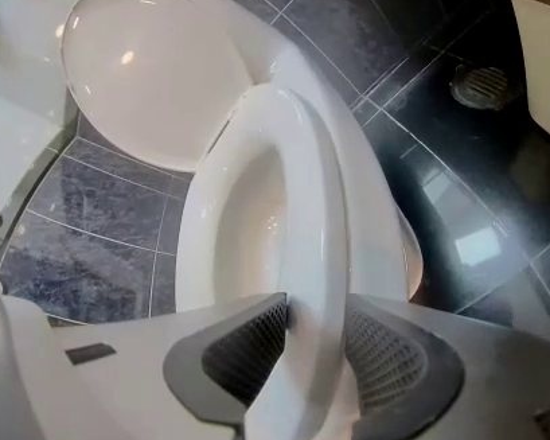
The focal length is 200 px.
Measured from the camera, the spot at 192,133 is 0.399 m away.
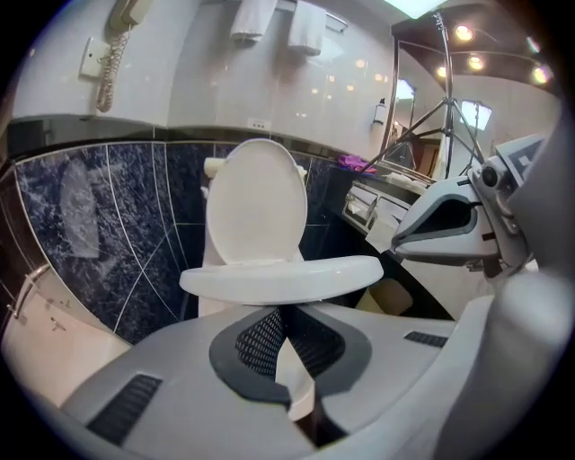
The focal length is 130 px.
Measured from the camera, the spot at 304,348 is 0.080 m away.
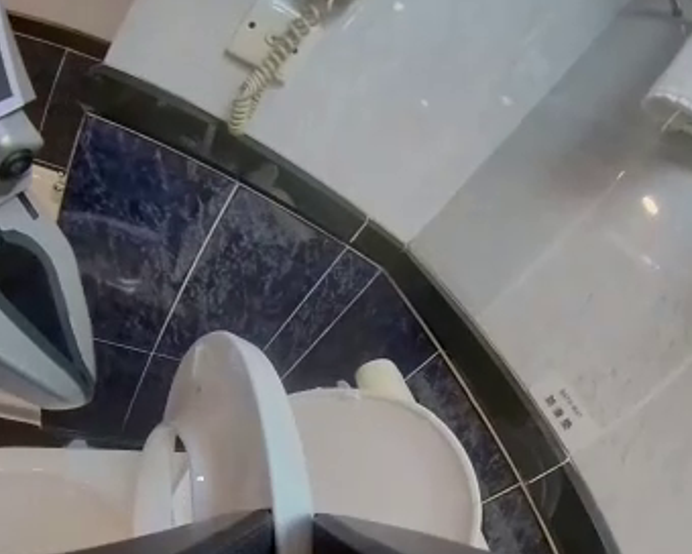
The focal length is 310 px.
Measured from the camera, the spot at 277,314 is 0.631 m away.
